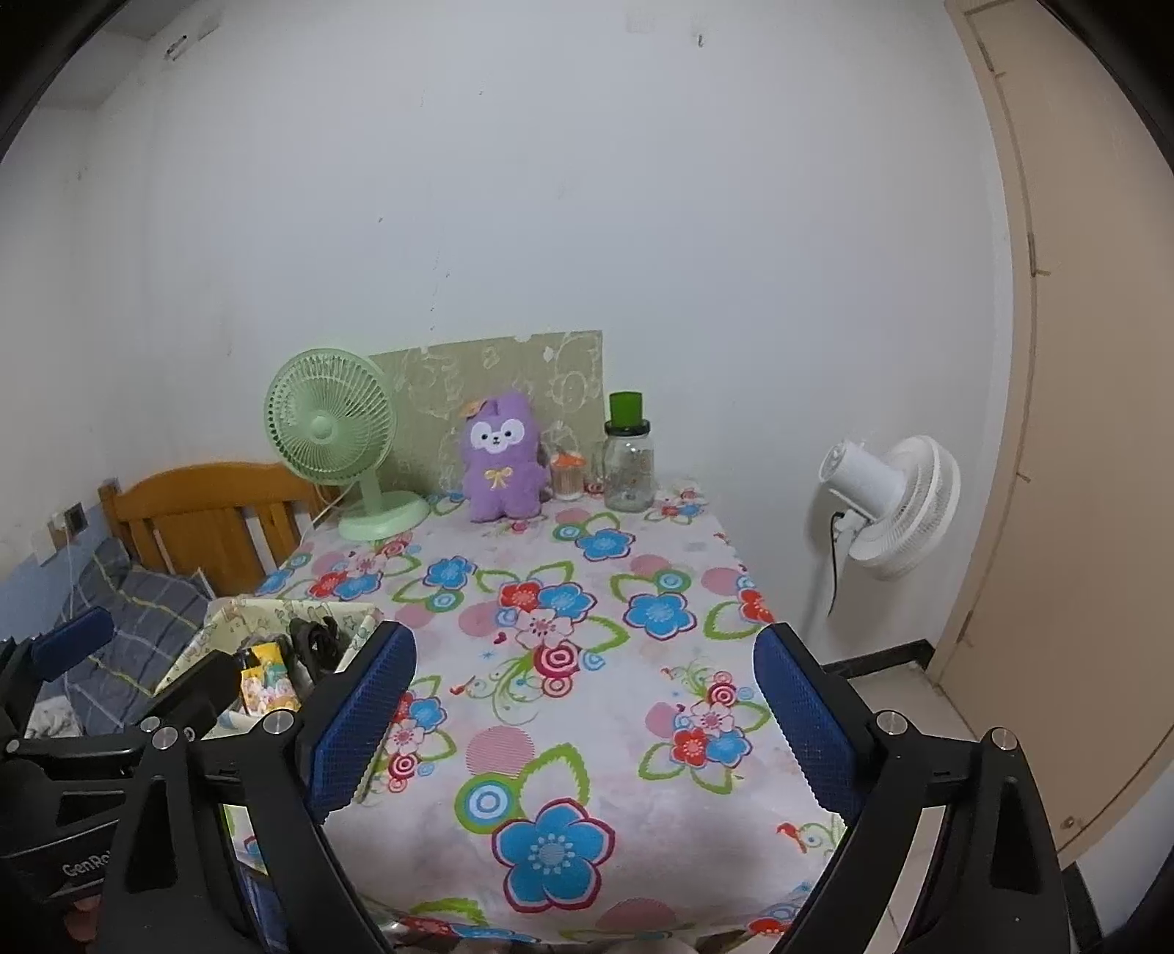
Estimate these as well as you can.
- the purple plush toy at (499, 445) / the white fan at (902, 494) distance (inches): 28.3
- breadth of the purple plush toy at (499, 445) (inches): 4.8
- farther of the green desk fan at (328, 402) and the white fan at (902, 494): white fan
